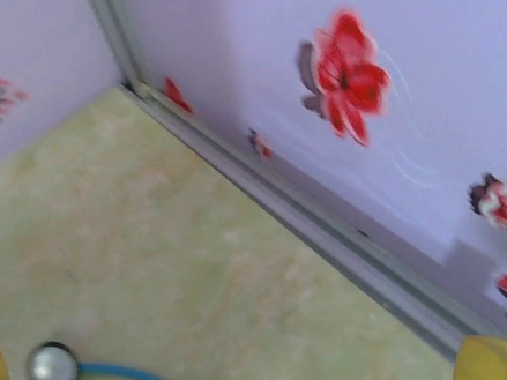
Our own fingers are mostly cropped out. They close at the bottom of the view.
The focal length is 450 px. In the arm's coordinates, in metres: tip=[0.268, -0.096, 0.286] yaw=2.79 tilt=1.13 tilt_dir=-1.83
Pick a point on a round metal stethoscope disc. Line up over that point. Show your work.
Round metal stethoscope disc: at (52, 366)
Going straight down, the gripper lands: below the image
Gap right in the image ≈ -0.202 m
Gap up in the image ≈ 0.091 m
Image right, in the arm's axes = (cos(yaw), sin(yaw)) = (cos(2.79), sin(2.79)) = (-0.939, 0.344)
Image up, in the arm's axes = (-sin(yaw), cos(yaw)) = (-0.344, -0.939)
Move = gap right × image right + gap up × image up = -0.202 × (-0.939, 0.344) + 0.091 × (-0.344, -0.939) = (0.158, -0.155) m
Goal = tip + move = (0.268, -0.096) + (0.158, -0.155) = (0.426, -0.251) m
Length of the move = √(0.158² + (-0.155)²) = 0.221 m
Lined up to begin with (within 0.02 m)? 0.221 ≥ 0.02, so no
